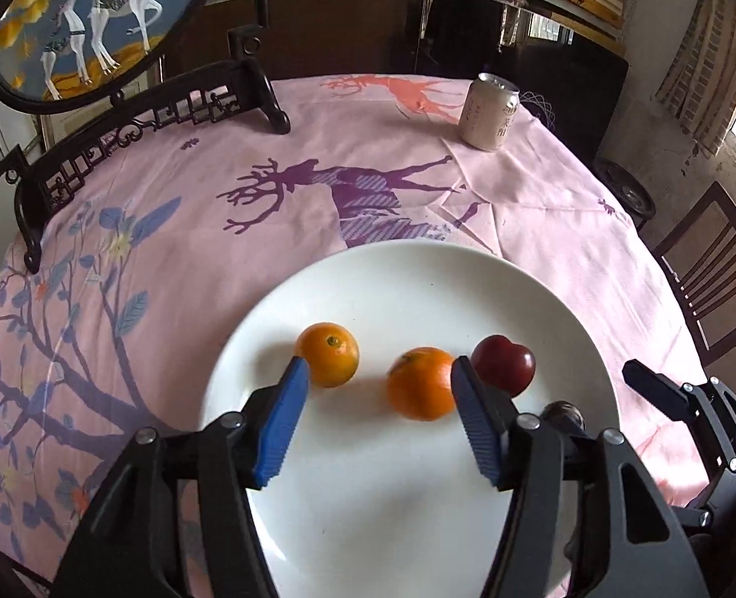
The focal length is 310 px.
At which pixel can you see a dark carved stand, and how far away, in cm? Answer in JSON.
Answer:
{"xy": [143, 110], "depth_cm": 23.6}

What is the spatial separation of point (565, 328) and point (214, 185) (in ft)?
1.069

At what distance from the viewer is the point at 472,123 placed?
1.016 feet

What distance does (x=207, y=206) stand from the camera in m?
0.244

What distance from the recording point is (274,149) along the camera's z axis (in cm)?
29.8

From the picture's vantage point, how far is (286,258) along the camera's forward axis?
0.720ft

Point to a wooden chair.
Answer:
(718, 265)

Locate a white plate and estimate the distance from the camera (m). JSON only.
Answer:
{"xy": [479, 284], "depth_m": 0.201}

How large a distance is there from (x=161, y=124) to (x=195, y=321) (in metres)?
0.278

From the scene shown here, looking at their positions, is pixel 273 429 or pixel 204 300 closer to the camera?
pixel 273 429

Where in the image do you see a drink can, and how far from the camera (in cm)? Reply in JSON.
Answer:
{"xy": [489, 112], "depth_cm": 28.6}

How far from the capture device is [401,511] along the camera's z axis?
0.467 ft

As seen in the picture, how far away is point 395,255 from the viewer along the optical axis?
19.7cm

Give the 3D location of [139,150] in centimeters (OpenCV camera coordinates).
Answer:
(-31.5, -19.6, 29.6)

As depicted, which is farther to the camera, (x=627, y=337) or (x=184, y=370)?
(x=627, y=337)

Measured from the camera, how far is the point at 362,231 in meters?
0.237

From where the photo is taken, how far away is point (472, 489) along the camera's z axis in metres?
0.150

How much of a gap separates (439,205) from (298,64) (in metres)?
0.878

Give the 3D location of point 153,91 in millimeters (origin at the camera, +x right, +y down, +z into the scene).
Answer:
(-251, -232, 227)

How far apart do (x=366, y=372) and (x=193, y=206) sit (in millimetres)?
216

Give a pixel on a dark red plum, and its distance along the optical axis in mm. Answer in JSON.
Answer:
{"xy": [505, 372], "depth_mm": 155}

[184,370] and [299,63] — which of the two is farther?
[299,63]
